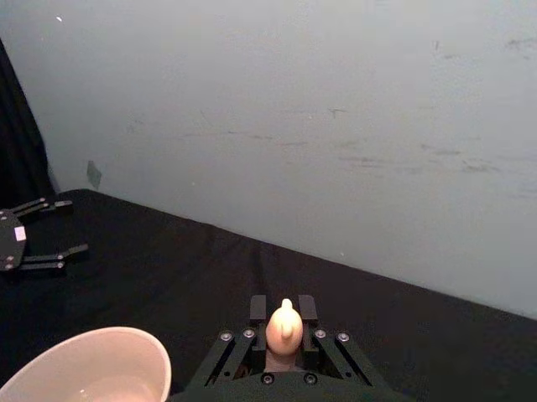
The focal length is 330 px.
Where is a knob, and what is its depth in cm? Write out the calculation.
Pixel: (285, 323)
Opposite edges: (266, 335), (301, 335)
Span in pixels = 301 - 266 = 35 px
Physical span ≈ 1.5 cm
Depth = focal length × physical span / span in pixels = 330 × 1.5 / 35 = 14.1 cm
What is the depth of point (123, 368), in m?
0.296
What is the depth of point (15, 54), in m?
0.764
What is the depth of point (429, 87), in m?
0.340
